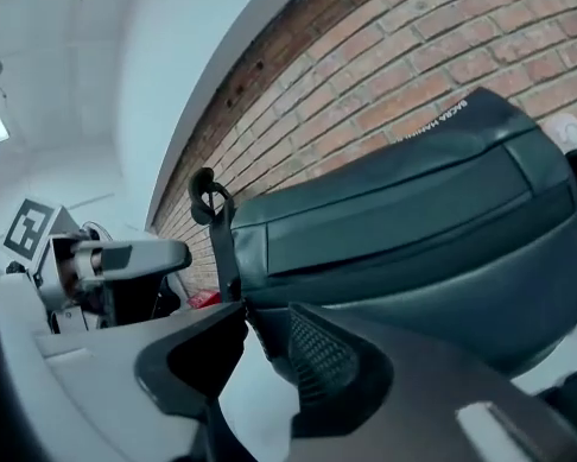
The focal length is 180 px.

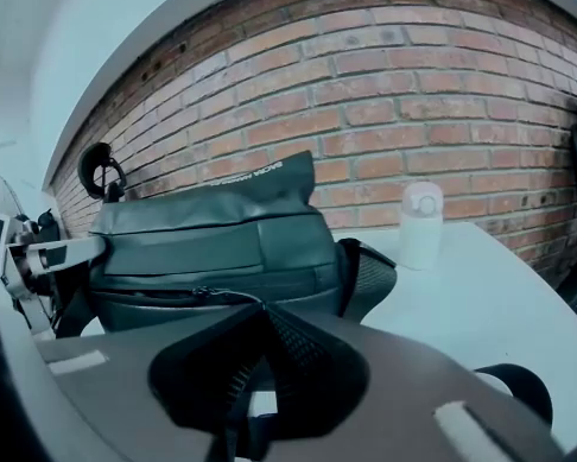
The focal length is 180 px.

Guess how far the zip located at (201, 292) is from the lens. Somewhere near 5.1 inches.
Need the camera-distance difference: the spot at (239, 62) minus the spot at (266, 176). Looks like 6.5 inches.
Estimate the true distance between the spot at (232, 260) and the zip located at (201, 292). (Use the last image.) Best guess: 1.5 inches.
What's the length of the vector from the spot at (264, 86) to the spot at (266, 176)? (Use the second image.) Estimated: 13.5 inches.
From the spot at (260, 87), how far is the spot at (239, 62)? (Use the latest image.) Roughly 3.8 inches in a straight line.
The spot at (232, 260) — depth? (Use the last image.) Depth: 5.1 inches.
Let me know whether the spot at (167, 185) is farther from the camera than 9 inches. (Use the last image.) yep
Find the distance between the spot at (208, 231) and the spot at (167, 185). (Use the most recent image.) It comes to 21.2 inches.
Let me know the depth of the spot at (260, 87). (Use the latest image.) It's roughly 13.6 inches from the lens.
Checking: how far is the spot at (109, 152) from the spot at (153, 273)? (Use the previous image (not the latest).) Best guess: 129.4 inches.
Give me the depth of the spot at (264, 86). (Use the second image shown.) It's about 13.5 inches away.
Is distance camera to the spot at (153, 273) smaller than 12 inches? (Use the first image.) yep
